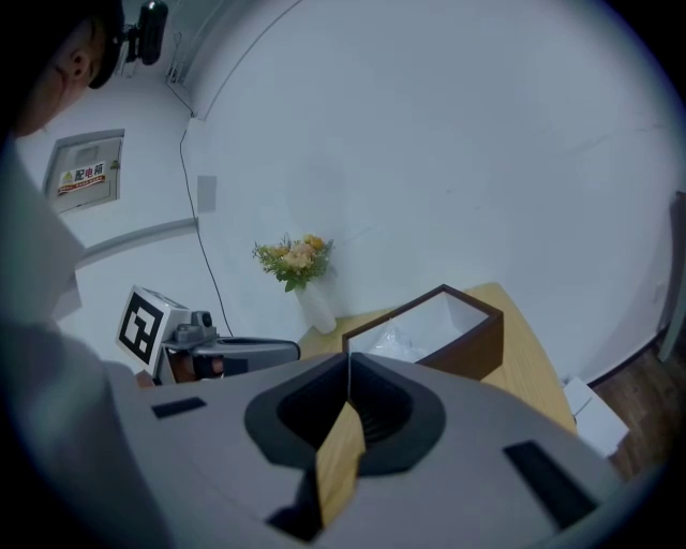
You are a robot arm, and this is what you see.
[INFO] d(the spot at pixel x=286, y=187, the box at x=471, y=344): 23.7 in
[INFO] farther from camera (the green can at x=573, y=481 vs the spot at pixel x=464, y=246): Not found
